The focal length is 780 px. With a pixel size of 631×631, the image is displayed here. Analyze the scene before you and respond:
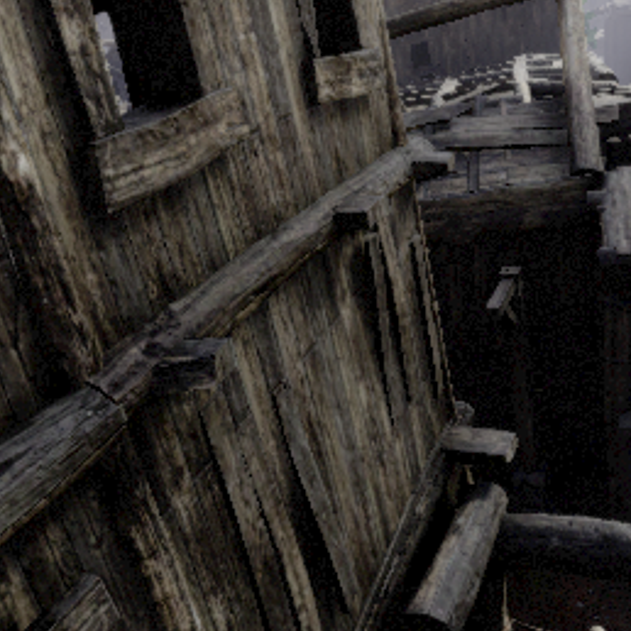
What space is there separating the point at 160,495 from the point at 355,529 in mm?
2336

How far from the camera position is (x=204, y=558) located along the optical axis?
386cm

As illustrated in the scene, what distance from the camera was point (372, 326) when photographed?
20.0 ft

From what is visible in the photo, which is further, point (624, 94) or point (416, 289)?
point (624, 94)

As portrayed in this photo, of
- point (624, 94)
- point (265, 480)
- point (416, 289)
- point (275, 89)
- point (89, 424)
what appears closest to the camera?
point (89, 424)

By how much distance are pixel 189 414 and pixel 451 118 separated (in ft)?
41.1

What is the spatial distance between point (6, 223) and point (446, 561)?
14.4ft

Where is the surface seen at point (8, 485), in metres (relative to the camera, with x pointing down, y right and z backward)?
(0.59, -1.08, -2.69)

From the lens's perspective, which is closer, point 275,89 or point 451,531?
point 275,89

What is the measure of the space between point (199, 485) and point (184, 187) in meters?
1.51

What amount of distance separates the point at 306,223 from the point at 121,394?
2121 mm

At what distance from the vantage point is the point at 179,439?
375 cm

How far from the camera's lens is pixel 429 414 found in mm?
7420

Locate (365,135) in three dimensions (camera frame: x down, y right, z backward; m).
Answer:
(-1.44, 0.39, -6.29)

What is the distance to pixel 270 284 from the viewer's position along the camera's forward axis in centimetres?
444

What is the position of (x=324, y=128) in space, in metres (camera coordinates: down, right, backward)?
(-1.32, 0.05, -5.54)

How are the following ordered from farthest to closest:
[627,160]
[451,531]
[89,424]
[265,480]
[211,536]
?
[627,160]
[451,531]
[265,480]
[211,536]
[89,424]

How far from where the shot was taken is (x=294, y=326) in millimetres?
4873

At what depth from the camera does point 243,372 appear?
4.28m

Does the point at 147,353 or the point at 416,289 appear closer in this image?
the point at 147,353

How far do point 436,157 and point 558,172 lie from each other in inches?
297

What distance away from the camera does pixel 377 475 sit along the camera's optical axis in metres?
6.05

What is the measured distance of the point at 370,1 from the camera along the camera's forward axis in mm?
6382
